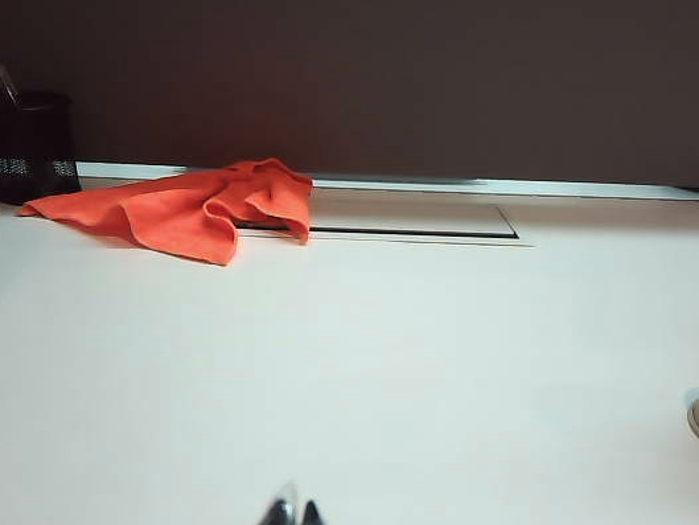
More than 430 millimetres between the camera and point x=674, y=143? Return a boolean.
=> True
In this picture, how far from the camera is point x=435, y=353?
=> Point x=435, y=353 appears at a camera distance of 415 millimetres.
How much distance lies between point x=321, y=89 and point x=670, y=109, point to point?
=> The distance of point x=321, y=89 from point x=670, y=109 is about 384 millimetres.
how about point x=670, y=109, is it farther than 300 millimetres from the camera
Return a boolean.
=> True
